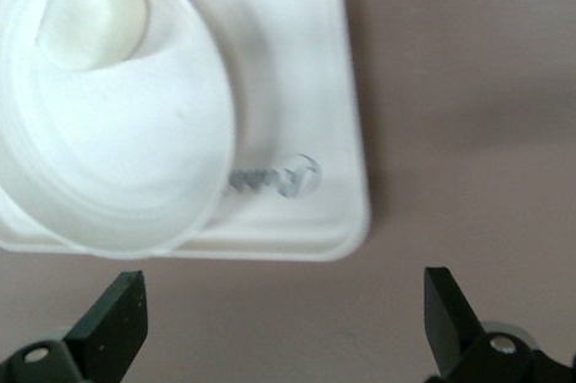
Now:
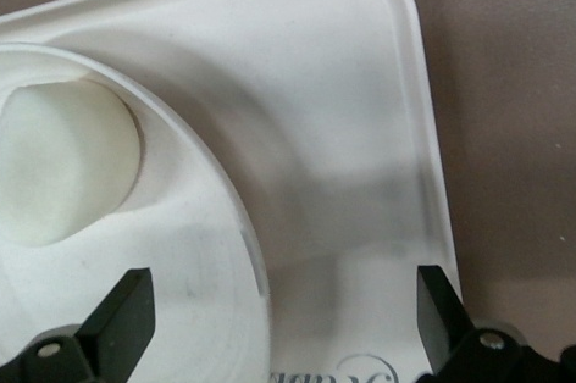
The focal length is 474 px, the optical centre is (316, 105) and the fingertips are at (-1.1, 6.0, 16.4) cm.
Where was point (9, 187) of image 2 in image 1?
[61, 28]
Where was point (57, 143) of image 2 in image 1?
out of view
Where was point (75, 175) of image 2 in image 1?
[106, 21]
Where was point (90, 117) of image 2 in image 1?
out of view
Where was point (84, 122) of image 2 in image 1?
out of view
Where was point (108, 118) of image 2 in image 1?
out of view
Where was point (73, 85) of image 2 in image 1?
out of view
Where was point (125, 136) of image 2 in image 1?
[137, 2]
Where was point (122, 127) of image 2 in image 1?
out of view
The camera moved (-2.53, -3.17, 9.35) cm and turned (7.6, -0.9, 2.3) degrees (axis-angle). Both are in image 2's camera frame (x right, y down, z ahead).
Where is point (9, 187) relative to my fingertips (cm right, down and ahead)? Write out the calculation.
Same point in image 1: (61, 28)
Lens distortion: small
With the camera's turn undone = (61, 28) rotated by (-7.6, 0.9, -2.3) degrees = (72, 102)
Parallax in y = 102 - 187 = -85 px
Pixels from centre = 102 - 105 = -3 px
Depth = (focal length * move down - pixels from centre * move ahead) / parallax = (474 * (-3.17) - (-3) * 9.35) / (-85) = (-1502.58 - (-28.05)) / (-85) = -1474.53 / (-85) = 17.3 cm
Right of the camera ~ -11.4 cm
Down from the camera ~ 3.0 cm
Offset = (right, down, depth) - fingertips = (-11.4, 3.0, 17.3) - (-1.1, 6.0, 16.4) = (-10.3, -3.0, 0.9) cm
If I closed now, would that point be between the fingertips? no
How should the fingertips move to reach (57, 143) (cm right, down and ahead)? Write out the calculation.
Same point in image 1: out of view, so can't triangulate
Estimated depth ~ 16.9 cm
Right of the camera = (x - centre x) * depth / focal length = (57 - 316) * 16.9 / 474 = -9.2 cm
Down from the camera = (y - centre y) * depth / focal length = (143 - 105) * 16.9 / 474 = 1.4 cm
Offset = (right, down, depth) - fingertips = (-9.2, 1.4, 16.9) - (-1.1, 6.0, 16.4) = (-8.1, -4.6, 0.5) cm
If I closed now, would that point be between the fingertips? no
